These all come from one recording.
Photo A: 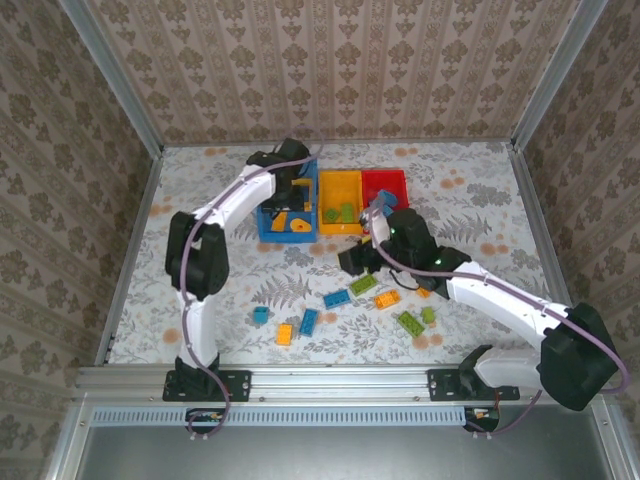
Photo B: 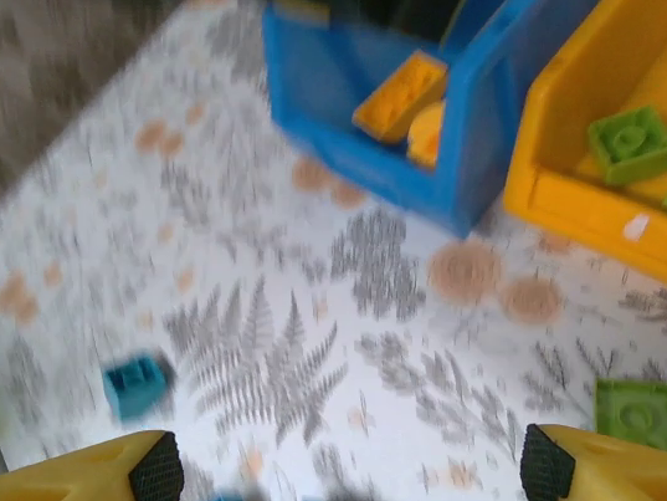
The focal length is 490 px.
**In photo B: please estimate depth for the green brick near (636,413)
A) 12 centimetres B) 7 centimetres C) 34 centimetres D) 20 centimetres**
D)

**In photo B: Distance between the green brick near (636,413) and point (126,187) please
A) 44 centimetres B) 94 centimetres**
A)

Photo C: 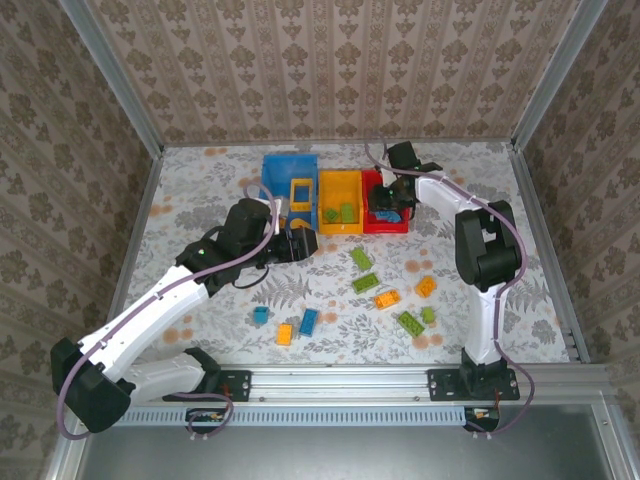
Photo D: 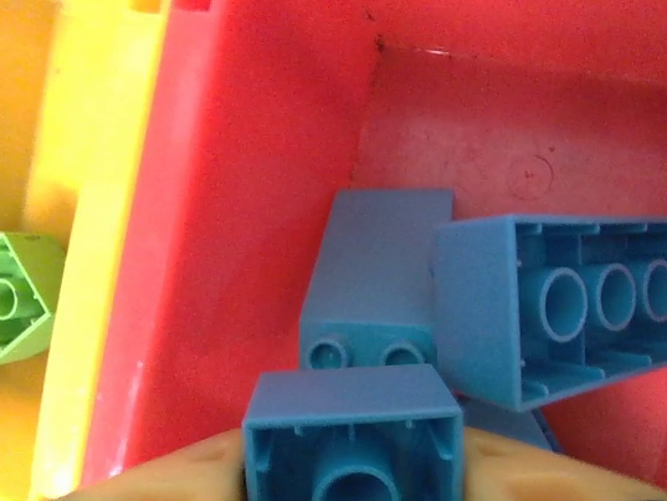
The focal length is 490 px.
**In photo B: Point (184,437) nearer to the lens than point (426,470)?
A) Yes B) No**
B)

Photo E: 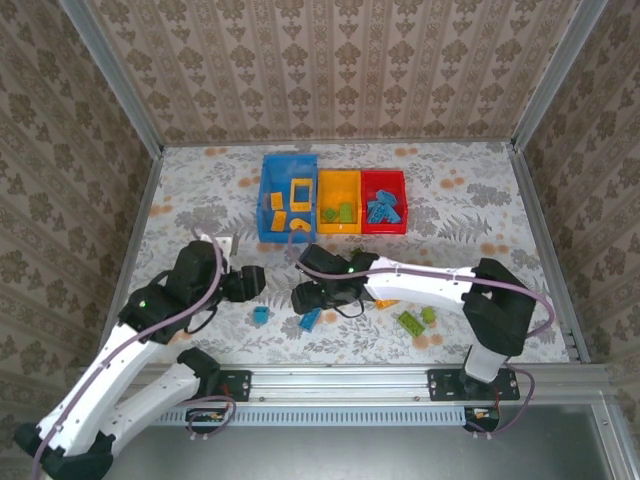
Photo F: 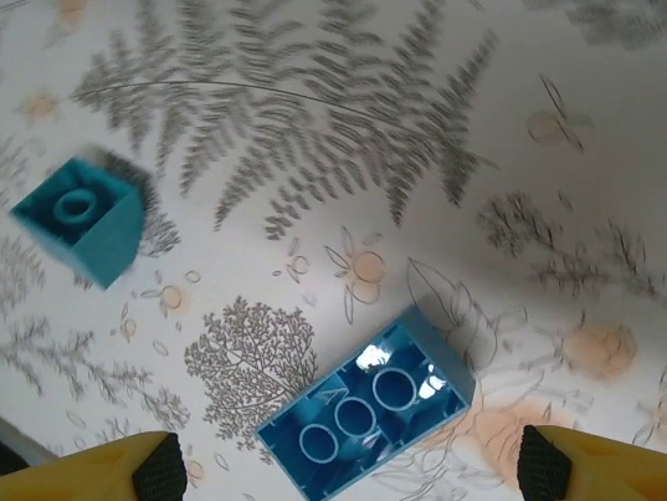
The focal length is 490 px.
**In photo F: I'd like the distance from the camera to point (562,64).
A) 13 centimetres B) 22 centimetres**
A)

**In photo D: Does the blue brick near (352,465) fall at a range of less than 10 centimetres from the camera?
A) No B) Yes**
B)

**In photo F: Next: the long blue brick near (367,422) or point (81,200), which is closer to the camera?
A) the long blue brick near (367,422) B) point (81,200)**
A)

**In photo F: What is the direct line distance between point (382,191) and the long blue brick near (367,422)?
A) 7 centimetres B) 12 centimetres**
A)

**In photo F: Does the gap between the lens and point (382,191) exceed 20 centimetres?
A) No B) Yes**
A)

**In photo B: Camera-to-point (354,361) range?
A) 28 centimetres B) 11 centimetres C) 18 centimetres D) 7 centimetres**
A)

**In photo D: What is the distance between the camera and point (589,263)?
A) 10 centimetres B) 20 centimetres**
A)

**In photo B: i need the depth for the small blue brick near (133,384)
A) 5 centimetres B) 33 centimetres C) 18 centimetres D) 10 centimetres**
B)

